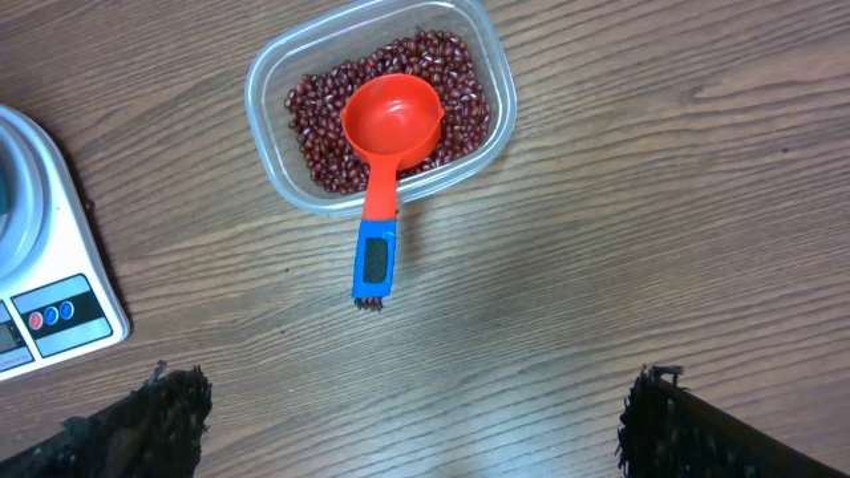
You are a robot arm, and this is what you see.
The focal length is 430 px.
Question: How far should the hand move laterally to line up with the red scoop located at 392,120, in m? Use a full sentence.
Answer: To be in line with the red scoop located at 392,120, the fingertips should slide 0.021 m left.

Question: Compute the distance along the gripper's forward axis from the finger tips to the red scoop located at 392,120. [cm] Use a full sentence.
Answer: In the gripper's forward direction, the gap from the tips to the red scoop located at 392,120 measures 22.9 cm.

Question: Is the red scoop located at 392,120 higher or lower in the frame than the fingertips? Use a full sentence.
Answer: The red scoop located at 392,120 is higher in the frame.

